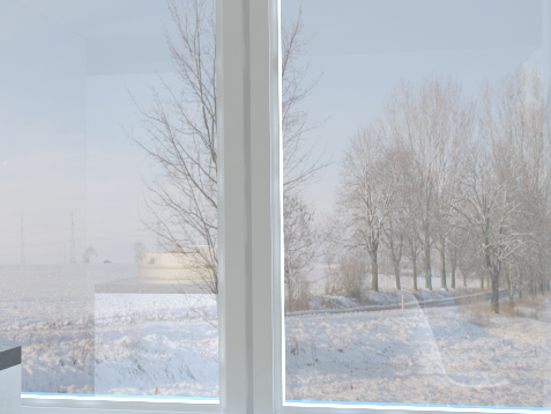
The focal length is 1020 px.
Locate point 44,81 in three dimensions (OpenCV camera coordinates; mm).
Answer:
(-799, -433, 3481)

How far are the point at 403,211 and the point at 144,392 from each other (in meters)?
1.04

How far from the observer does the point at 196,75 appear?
3396 millimetres

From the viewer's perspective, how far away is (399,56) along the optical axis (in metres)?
3.29

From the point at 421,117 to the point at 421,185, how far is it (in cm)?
22

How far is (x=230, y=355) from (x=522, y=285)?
95 centimetres

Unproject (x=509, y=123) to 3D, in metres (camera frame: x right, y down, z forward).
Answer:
(0.73, -0.26, 3.24)

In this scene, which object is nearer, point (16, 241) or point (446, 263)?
point (446, 263)

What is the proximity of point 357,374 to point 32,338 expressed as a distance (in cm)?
110

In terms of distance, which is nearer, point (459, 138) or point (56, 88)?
point (459, 138)

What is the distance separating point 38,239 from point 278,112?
93cm

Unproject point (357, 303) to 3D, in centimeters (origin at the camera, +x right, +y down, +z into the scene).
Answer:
(26, 31, 330)

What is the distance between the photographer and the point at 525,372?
3222mm

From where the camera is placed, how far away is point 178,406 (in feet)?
11.1

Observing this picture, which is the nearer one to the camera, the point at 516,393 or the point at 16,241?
the point at 516,393

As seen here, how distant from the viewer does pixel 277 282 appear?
10.9 ft

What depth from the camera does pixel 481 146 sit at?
128 inches

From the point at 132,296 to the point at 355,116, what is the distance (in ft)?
3.12

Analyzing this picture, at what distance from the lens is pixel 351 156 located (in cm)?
331

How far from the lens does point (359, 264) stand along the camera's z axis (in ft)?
10.8

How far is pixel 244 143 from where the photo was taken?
132 inches
